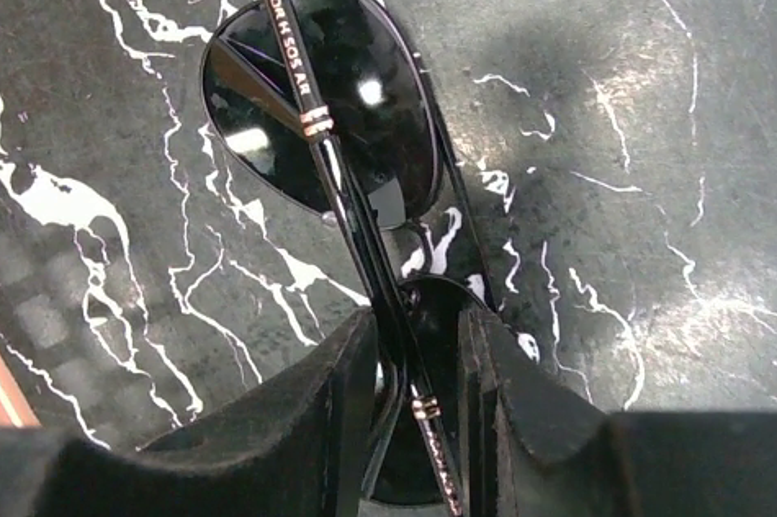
How far should the end effector advance along its axis to be level with the sunglasses @ x=319, y=112? (in inches) Number only.

1.3

Compared with the jaws, is the sunglasses @ x=319, y=112 on the left or the right?

left

